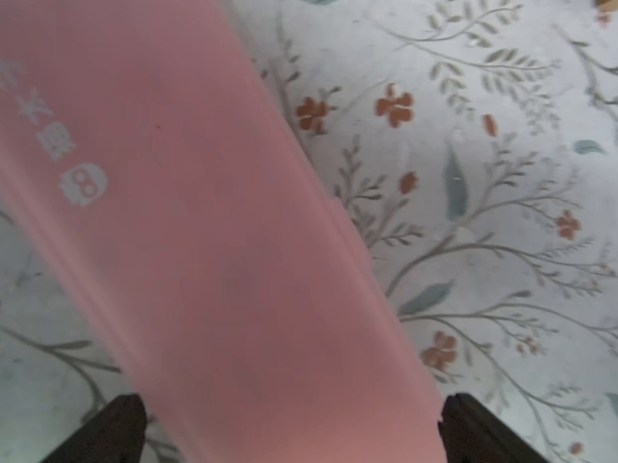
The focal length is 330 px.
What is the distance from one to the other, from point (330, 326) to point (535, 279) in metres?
0.10

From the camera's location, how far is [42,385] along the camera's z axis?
0.09m

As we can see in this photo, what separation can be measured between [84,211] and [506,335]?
163 mm

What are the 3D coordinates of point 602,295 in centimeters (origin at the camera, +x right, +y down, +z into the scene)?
(14.0, 2.9, 16.1)

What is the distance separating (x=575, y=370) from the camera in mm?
155

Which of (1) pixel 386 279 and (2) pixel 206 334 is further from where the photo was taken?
(1) pixel 386 279

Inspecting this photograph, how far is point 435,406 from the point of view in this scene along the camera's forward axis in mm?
129

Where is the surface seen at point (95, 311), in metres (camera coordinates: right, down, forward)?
(-0.062, 0.022, 0.095)

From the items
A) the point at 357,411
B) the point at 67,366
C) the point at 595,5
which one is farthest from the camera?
the point at 595,5

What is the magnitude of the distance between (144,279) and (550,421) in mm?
176

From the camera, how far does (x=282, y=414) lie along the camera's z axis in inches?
4.26

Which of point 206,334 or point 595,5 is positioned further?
point 595,5

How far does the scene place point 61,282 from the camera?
9.4 centimetres

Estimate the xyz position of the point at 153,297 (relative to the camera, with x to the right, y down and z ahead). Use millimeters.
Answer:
(-46, 18, 98)

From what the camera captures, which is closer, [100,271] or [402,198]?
[100,271]

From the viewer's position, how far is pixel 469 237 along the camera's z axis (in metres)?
0.14

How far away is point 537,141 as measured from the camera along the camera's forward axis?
0.494 feet

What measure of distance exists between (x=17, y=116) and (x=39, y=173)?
16mm

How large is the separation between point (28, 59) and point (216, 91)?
5.1cm

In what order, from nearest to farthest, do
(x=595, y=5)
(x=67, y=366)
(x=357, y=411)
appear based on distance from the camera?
(x=67, y=366)
(x=357, y=411)
(x=595, y=5)

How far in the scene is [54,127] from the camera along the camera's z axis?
0.09m

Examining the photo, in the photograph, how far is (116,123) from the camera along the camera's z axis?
0.318ft

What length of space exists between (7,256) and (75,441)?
0.173 ft
